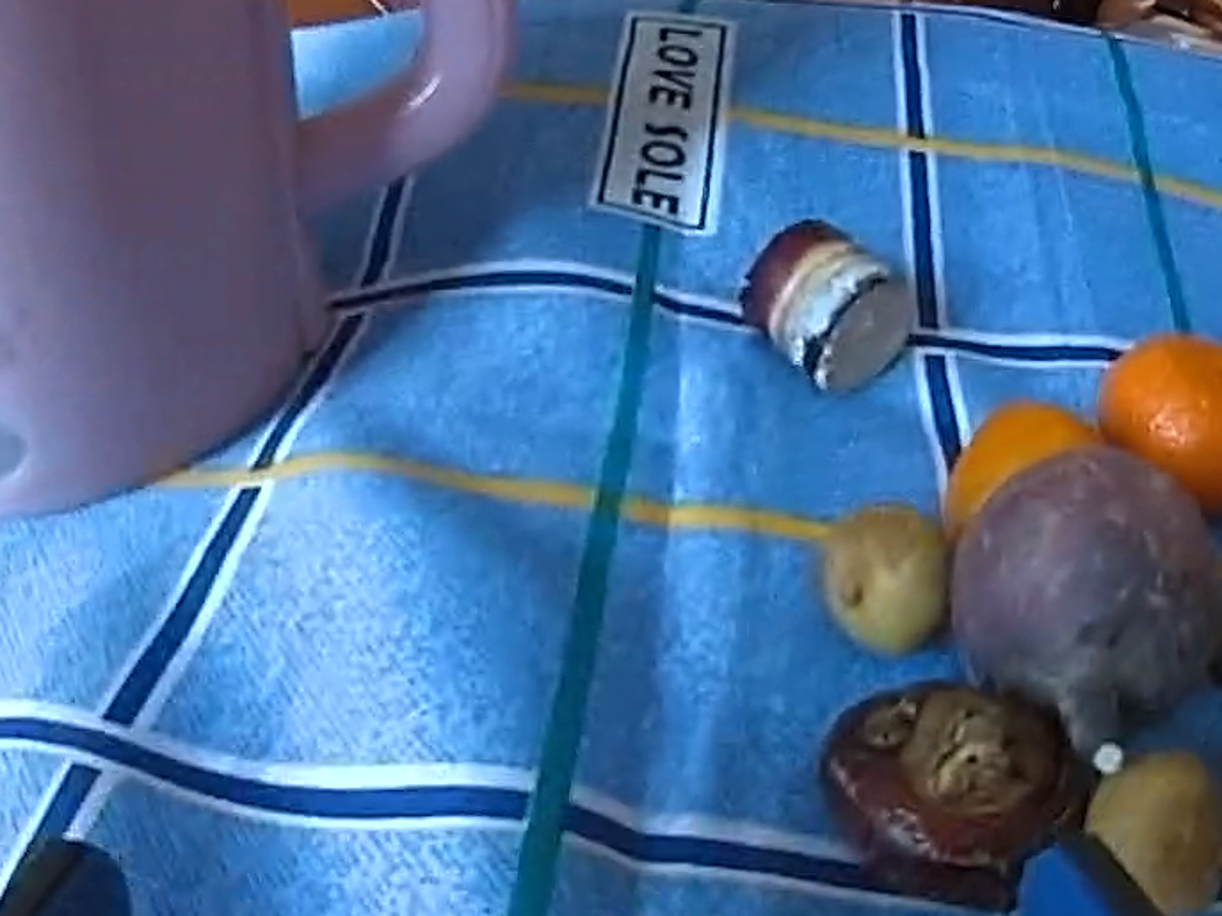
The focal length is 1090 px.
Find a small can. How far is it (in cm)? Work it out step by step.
Position in the image: (826, 297)
Opposite edges: (768, 243), (889, 364)
Span in pixels = sqrt((889 - 768)**2 + (364 - 243)**2) = 171 px
True span ~ 4.1 cm
Depth = focal length * true span / span in pixels = 1090 * 4.1 / 171 = 26.1 cm
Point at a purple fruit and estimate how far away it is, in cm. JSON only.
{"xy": [1093, 586], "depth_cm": 15.2}
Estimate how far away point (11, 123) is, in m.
0.176
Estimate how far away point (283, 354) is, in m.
0.257
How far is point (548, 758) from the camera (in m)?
0.172
